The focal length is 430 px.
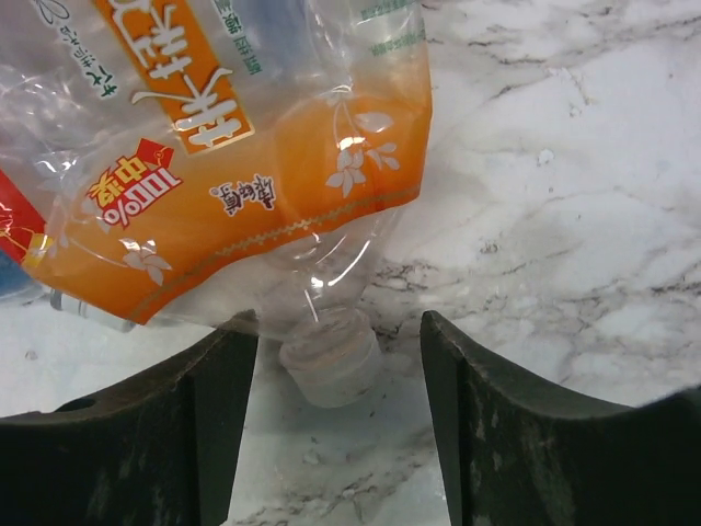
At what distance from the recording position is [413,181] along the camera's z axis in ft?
0.38

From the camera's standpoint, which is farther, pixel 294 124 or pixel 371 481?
pixel 371 481

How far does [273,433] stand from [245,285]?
69 mm

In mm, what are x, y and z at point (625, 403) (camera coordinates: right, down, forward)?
(100, 51, 156)

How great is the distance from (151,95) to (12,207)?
0.04 metres

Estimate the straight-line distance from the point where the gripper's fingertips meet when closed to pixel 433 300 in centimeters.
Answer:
3.8

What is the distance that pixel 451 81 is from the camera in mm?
167

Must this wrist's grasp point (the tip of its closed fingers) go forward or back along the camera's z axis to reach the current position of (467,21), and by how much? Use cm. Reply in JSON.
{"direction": "forward", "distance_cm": 2.0}

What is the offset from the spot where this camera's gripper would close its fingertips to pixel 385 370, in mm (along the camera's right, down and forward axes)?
(17, 19, 10)

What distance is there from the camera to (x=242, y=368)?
132mm

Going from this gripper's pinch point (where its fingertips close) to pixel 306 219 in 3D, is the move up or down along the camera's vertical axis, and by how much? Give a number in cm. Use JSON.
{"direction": "up", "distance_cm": 3.1}

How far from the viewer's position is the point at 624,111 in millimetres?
165

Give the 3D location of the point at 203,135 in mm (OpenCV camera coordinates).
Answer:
(-36, -31, 103)

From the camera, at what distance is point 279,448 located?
0.16 meters

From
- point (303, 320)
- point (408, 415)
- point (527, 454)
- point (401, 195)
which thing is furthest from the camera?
point (408, 415)

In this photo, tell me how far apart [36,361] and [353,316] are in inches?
4.90

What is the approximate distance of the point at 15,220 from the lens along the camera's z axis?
0.10 metres

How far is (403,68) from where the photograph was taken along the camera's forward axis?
109 millimetres

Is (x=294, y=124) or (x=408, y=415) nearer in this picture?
(x=294, y=124)

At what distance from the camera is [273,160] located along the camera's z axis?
4.12 inches

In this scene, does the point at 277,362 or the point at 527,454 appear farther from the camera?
the point at 277,362

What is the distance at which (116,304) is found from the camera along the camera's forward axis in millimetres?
103

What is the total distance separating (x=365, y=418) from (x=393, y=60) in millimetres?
119

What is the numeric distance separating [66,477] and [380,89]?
0.328ft

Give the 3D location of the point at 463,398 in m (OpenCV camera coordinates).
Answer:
(0.023, 0.028, 0.091)

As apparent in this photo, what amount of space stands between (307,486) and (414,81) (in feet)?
0.46

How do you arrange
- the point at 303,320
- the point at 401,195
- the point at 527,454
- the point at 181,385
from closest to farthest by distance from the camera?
the point at 527,454
the point at 181,385
the point at 401,195
the point at 303,320
